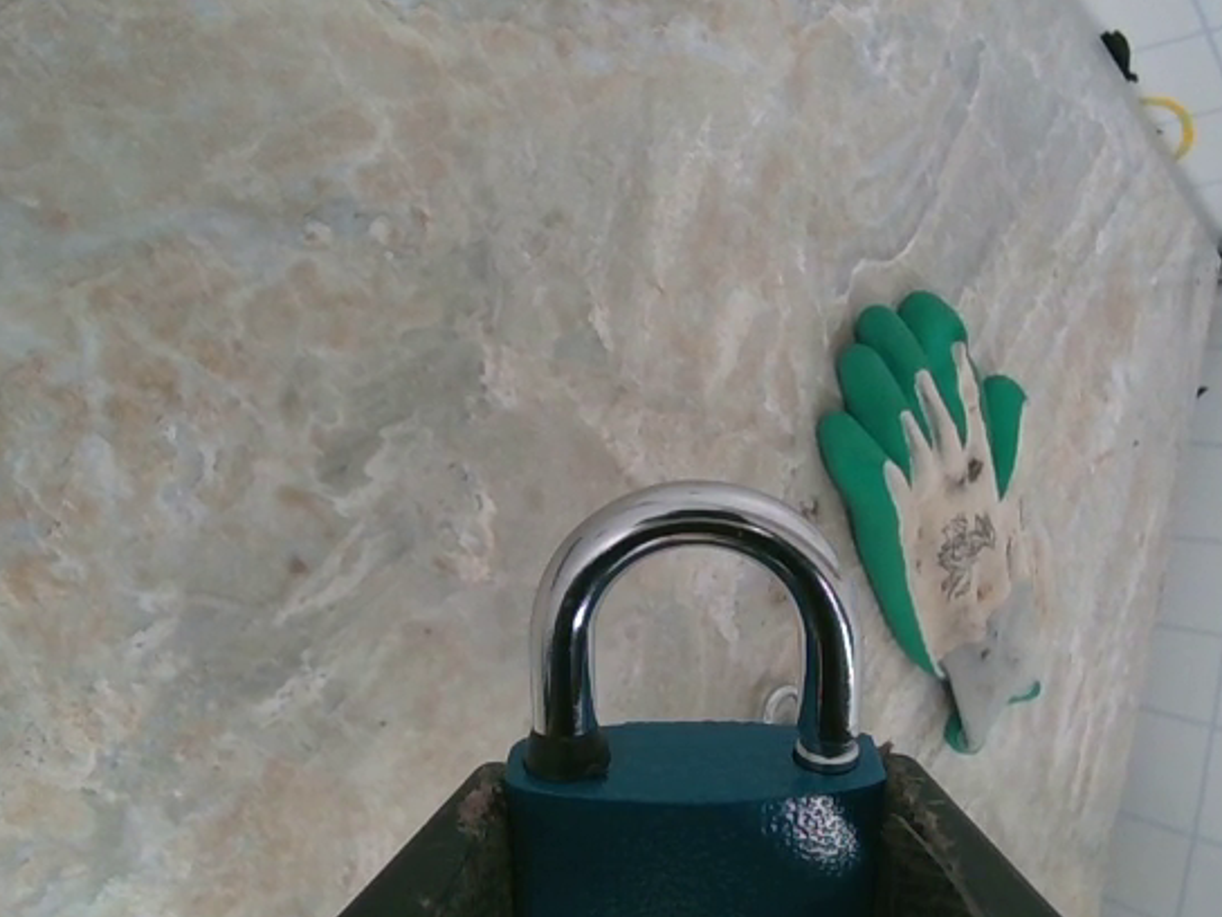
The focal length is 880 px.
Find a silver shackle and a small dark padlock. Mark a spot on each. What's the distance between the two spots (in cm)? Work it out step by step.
Silver shackle: pixel (677, 513), depth ≈ 8.0 cm
Small dark padlock: pixel (692, 855), depth ≈ 8.3 cm
Gap in the image plane ≈ 3.2 cm
Depth gap = 8.3 − 8.0 = 0.3 cm
Total distance = √(gap in the image plane² + depth gap²) = √(3.2² + 0.3²) = 3.2 cm
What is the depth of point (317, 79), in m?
0.216
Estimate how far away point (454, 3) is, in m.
0.238
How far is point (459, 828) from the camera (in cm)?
7.7
